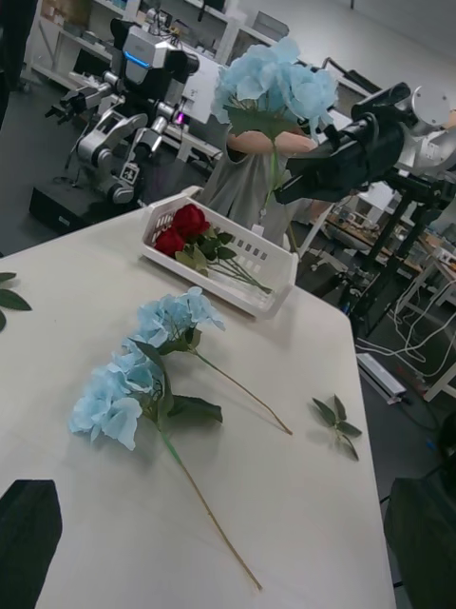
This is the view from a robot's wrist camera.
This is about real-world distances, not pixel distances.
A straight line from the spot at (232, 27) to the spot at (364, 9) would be 1.59 m long.
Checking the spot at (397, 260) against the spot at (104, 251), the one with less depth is the spot at (104, 251).
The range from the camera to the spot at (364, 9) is 4.35 m.
